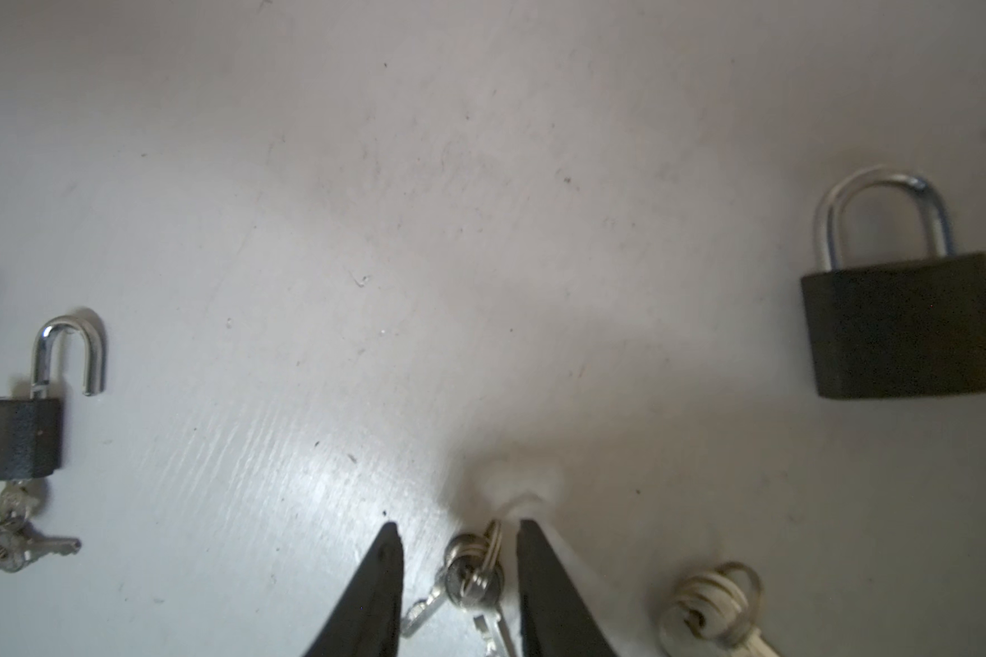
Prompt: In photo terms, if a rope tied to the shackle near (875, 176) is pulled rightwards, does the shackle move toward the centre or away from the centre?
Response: away from the centre

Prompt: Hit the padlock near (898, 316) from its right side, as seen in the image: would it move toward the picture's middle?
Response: yes

